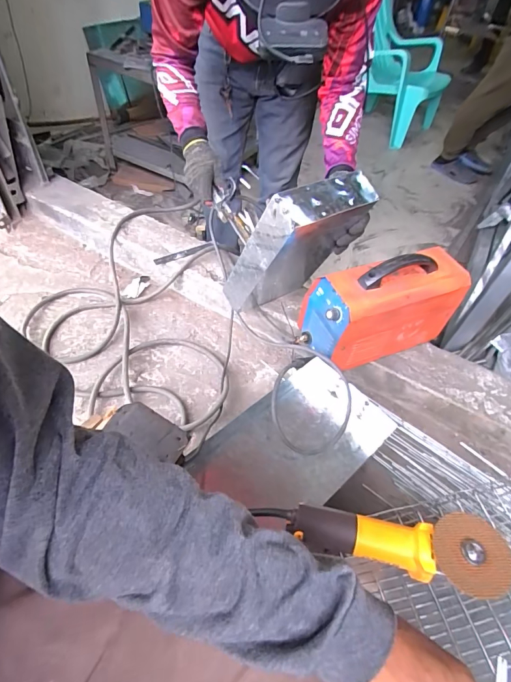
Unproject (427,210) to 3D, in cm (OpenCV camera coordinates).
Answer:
(93.0, -70.7, 201.9)

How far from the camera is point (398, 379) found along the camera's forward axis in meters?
0.880

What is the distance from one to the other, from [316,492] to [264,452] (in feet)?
0.407

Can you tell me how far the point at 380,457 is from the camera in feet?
2.755

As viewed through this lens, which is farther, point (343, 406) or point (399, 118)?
point (399, 118)

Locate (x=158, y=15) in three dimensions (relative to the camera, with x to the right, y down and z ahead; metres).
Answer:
(-0.204, -0.686, 0.785)

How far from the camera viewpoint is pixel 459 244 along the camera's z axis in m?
1.884

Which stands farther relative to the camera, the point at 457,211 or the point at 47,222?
the point at 457,211

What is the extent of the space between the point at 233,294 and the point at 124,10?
2.227 meters

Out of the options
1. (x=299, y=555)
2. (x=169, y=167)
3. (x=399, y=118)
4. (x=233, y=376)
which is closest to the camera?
(x=299, y=555)

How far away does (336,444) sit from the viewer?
0.759 meters

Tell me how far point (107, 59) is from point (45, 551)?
199.9cm

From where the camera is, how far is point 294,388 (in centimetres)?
84.2

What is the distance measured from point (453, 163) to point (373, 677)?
274.4 centimetres

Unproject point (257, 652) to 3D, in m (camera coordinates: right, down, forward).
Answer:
(0.001, 0.215, 0.257)

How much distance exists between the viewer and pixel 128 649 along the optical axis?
274 mm

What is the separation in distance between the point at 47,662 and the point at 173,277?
914 mm

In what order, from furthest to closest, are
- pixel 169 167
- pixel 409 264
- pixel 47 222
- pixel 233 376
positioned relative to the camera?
pixel 169 167, pixel 47 222, pixel 233 376, pixel 409 264

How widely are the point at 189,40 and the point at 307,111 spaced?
39.6 cm

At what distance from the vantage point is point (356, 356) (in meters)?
0.827

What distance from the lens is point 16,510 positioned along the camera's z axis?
211 millimetres

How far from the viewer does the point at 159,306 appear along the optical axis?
43.70 inches

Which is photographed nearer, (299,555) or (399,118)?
(299,555)
